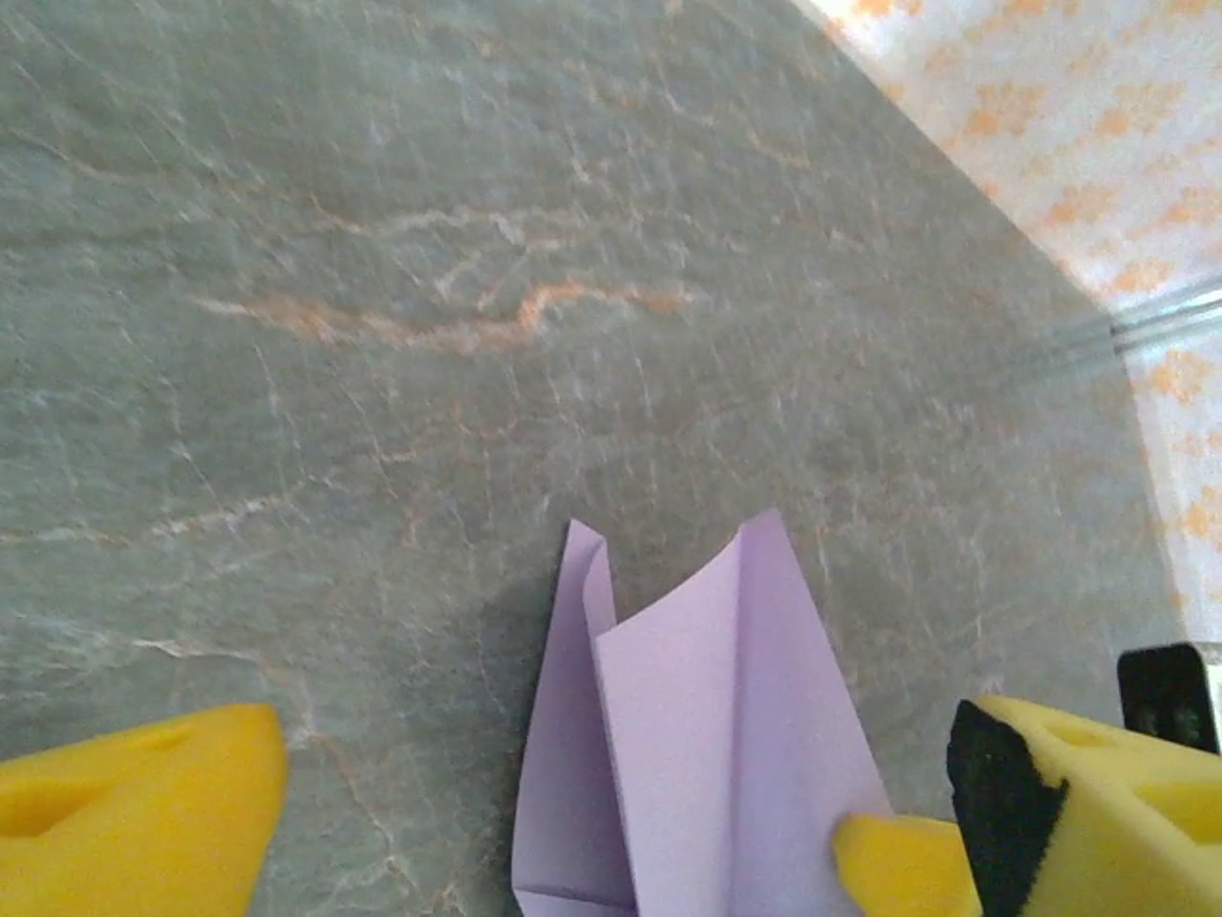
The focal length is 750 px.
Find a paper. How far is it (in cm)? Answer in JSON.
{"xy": [697, 759], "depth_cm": 18.6}
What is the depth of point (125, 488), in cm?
15.7
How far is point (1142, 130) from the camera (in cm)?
54.0
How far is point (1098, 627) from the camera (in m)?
0.504
